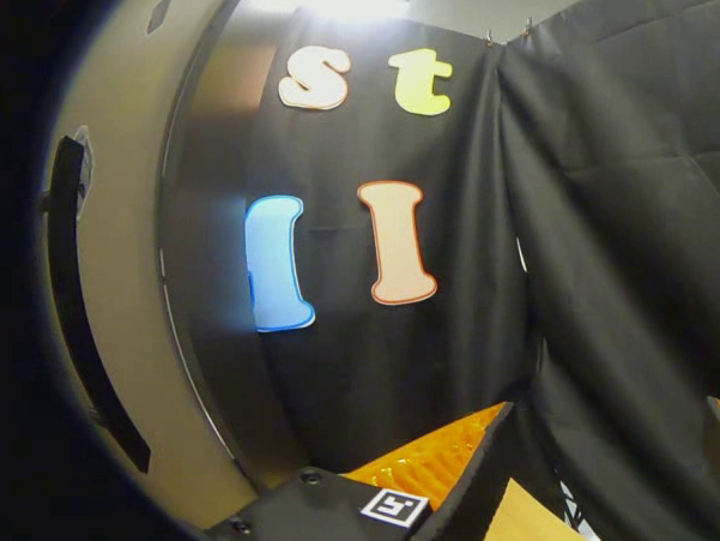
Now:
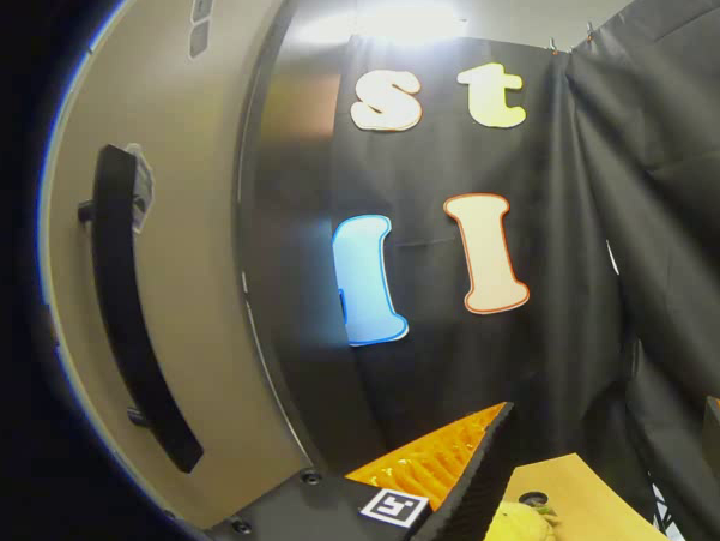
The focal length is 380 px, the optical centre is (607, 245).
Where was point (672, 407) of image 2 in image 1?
[576, 406]
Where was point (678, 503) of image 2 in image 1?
[588, 500]
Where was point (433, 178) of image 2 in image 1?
[349, 161]
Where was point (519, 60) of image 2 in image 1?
[453, 48]
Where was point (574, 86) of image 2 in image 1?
[503, 81]
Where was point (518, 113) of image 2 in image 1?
[442, 102]
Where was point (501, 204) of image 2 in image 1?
[415, 194]
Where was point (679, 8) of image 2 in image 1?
[622, 15]
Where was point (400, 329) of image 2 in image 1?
[307, 316]
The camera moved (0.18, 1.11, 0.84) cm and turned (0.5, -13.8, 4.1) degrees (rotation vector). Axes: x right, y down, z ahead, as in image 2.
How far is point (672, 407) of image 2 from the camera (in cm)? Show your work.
Same point in image 1: (576, 406)
Lens distortion: too large to triangulate
Estimated depth ≈ 85.8 cm
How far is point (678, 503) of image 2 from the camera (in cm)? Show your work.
Same point in image 1: (588, 500)
Lens distortion: too large to triangulate
Estimated depth ≈ 80.5 cm
